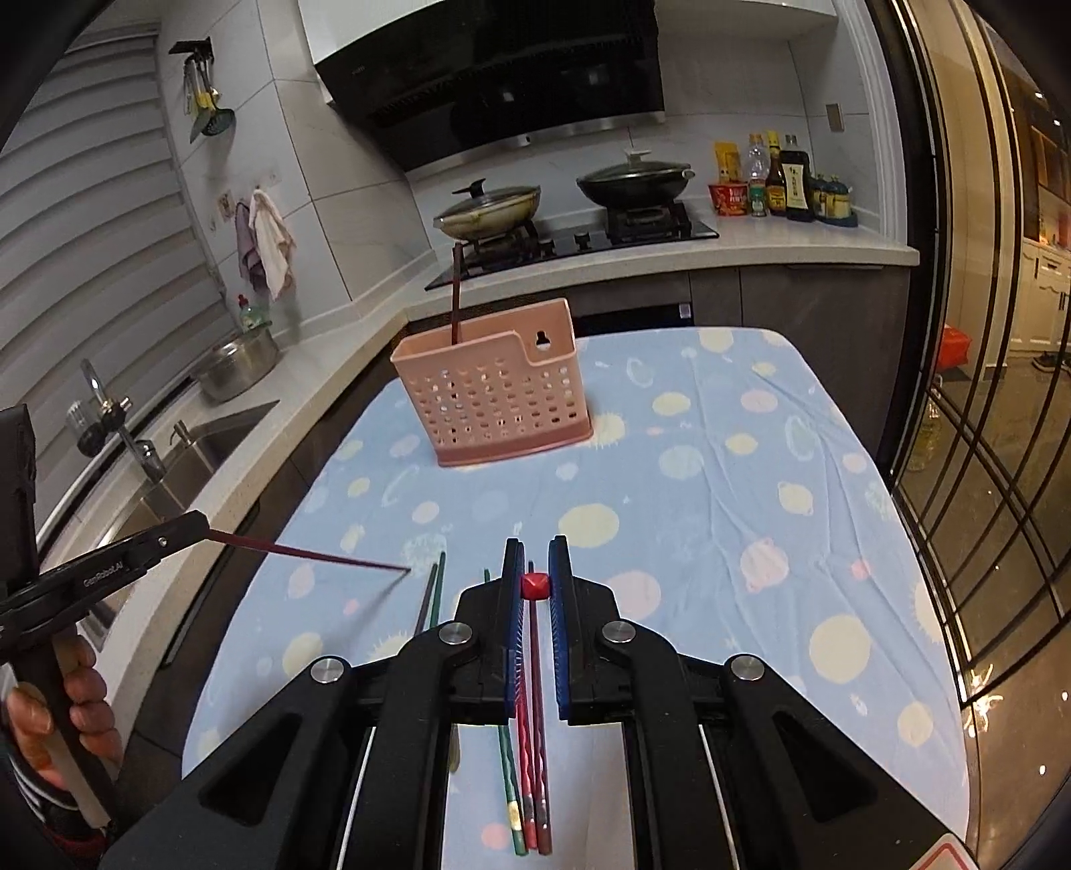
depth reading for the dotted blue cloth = 13.6 in.
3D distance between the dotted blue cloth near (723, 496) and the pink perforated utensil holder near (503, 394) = 9.3 in.
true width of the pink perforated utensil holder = 7.0 in.
